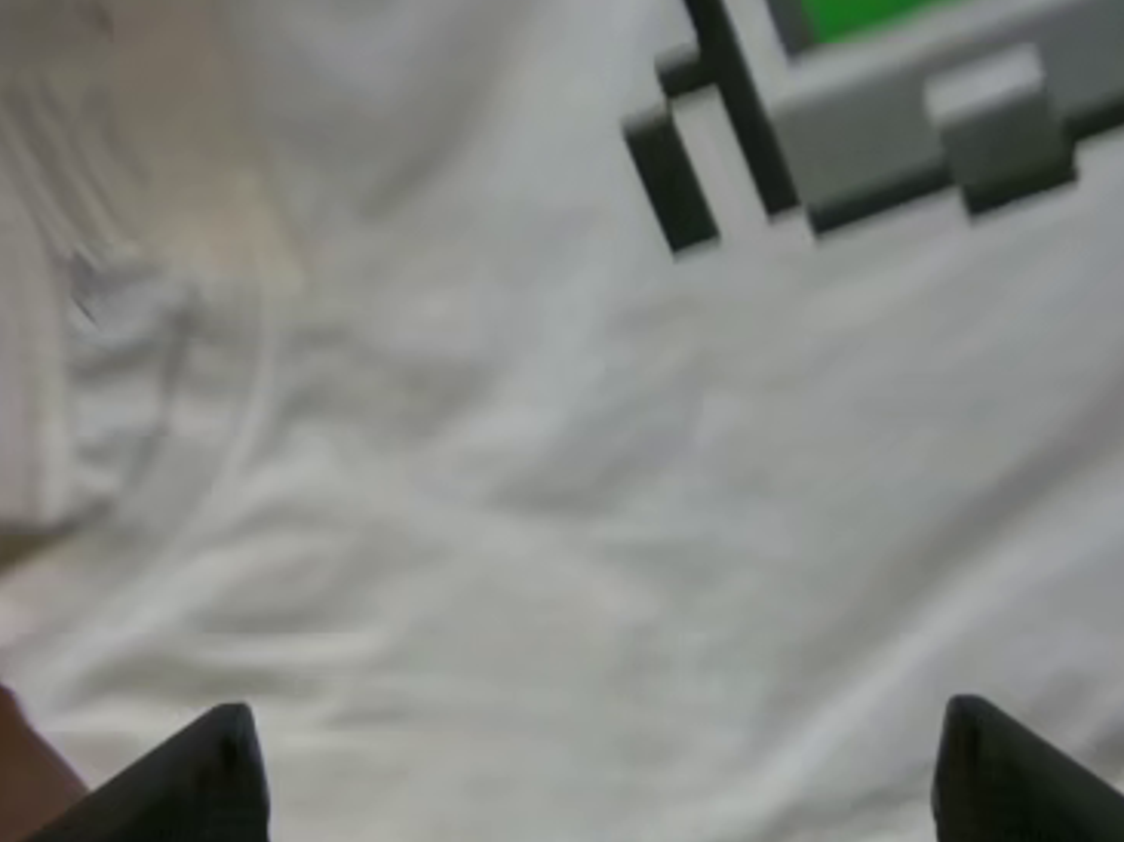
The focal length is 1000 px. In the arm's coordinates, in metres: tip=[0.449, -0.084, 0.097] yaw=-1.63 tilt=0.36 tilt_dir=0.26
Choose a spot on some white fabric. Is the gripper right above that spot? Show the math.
White fabric: pixel (594, 520)
Where the gripper would land: (667, 515)
Error right in the image ≈ -0.015 m
Error up in the image ≈ -0.001 m
Image right, in the arm's axes = (cos(yaw), sin(yaw)) = (cos(-1.63), sin(-1.63)) = (-0.059, -0.998)
Image up, in the arm's axes = (-sin(yaw), cos(yaw)) = (0.998, -0.059)
Move = error right · image right + error up · image up = -0.015 · (-0.059, -0.998) + (-0.001) · (0.998, -0.059) = (0.000, 0.015) m
Goal = tip + move = (0.449, -0.084) + (0.000, 0.015) = (0.449, -0.069) m
Length of the move = √(0.000² + 0.015²) = 0.015 m
Lined up (within 0.02 m)? 0.015 < 0.02, so yes
